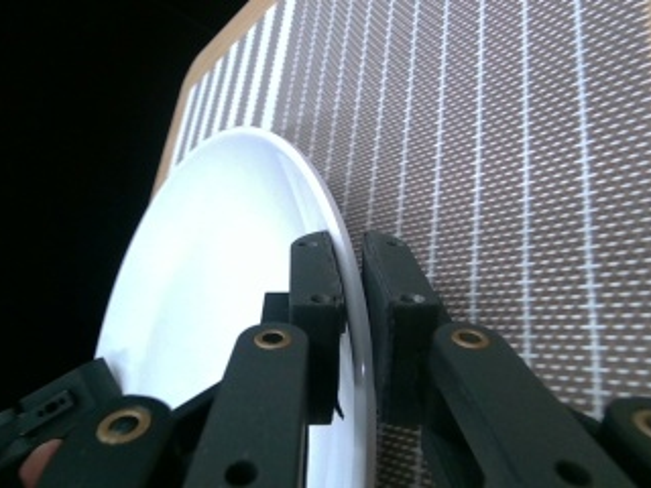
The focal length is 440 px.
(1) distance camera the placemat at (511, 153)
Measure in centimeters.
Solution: ~11.0 cm
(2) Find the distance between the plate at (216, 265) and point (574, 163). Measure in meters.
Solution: ~0.152 m
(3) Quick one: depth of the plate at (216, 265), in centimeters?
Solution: ~20.4 cm
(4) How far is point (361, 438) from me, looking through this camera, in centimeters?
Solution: ~7.6 cm
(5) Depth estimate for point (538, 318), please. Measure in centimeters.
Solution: ~9.4 cm
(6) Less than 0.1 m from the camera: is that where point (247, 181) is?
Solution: No
